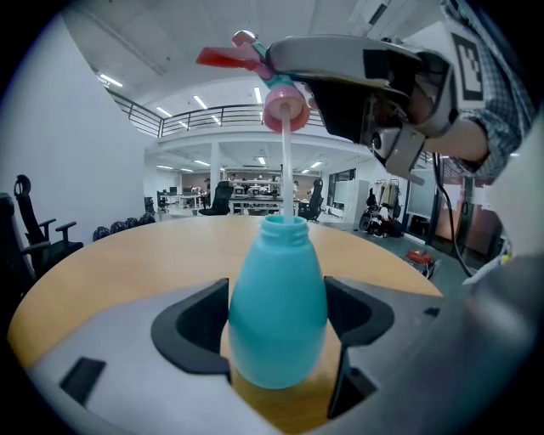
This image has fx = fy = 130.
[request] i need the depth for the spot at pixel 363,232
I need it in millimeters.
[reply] 3012
